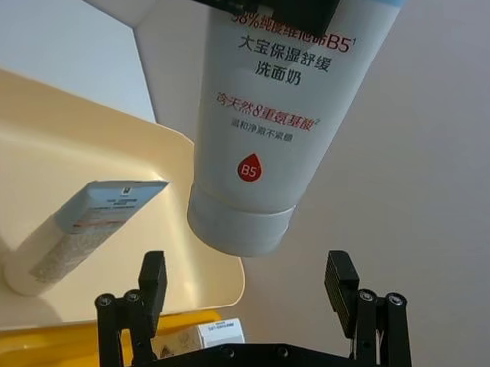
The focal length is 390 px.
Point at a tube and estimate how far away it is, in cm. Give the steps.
Position in the image: (279, 88)
Opposite edges: (207, 38), (346, 110)
Span in pixels = √((346 − 207)² + (110 − 38)²) = 157 px
Actual span ≈ 5.7 cm
Distance = focal length × actual span / span in pixels = 390 × 5.7 / 157 = 14.2 cm
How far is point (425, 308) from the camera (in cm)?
35.5
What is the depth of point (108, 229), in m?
0.322
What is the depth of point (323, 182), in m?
0.445
